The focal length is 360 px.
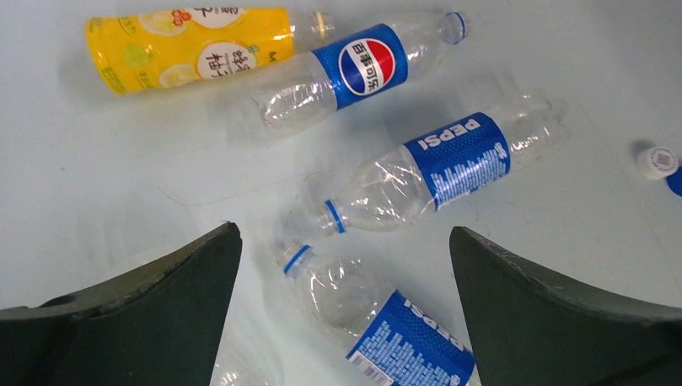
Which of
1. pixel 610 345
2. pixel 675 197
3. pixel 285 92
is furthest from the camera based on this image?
pixel 675 197

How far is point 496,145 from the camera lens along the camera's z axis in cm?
29.4

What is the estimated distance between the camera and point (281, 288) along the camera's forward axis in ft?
1.031

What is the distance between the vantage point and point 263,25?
32.7 centimetres

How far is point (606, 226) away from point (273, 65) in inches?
13.38

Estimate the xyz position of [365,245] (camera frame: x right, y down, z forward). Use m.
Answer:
(0.022, 0.047, 0.325)

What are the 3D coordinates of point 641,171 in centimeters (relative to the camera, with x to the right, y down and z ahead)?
(29.2, -2.1, 34.3)

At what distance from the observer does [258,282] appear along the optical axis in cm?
31.5

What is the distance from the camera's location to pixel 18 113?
36.1 cm

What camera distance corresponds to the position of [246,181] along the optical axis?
0.341 meters

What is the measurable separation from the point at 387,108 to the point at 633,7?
0.312 metres

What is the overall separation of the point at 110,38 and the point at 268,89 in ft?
0.439

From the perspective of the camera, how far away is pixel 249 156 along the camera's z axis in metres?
0.348

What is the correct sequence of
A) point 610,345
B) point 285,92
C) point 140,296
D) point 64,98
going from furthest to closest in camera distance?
point 64,98
point 285,92
point 140,296
point 610,345

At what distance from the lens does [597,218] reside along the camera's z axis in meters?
0.332

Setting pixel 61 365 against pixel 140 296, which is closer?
pixel 61 365

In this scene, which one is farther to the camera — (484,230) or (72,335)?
(484,230)

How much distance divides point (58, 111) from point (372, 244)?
13.20 inches

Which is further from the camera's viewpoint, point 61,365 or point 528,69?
point 528,69

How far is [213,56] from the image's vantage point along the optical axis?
0.322 meters

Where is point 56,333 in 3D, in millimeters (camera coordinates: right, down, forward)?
(-49, 24, 62)

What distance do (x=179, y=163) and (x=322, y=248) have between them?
0.158 m

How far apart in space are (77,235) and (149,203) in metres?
0.068
